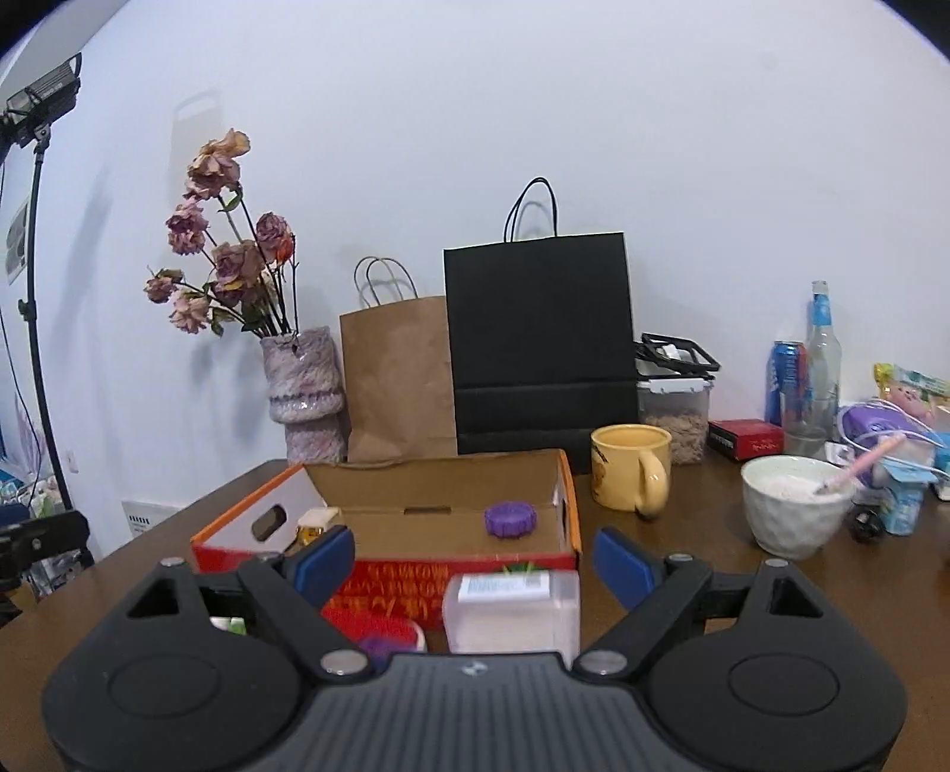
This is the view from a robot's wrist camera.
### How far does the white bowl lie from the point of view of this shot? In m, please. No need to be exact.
Approximately 0.29 m.

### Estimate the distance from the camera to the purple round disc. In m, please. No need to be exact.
Approximately 0.44 m.

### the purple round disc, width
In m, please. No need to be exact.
Approximately 0.05 m.

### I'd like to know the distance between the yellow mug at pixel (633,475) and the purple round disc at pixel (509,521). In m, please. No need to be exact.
Approximately 0.14 m.

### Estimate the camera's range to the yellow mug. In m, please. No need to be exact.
Approximately 0.45 m.

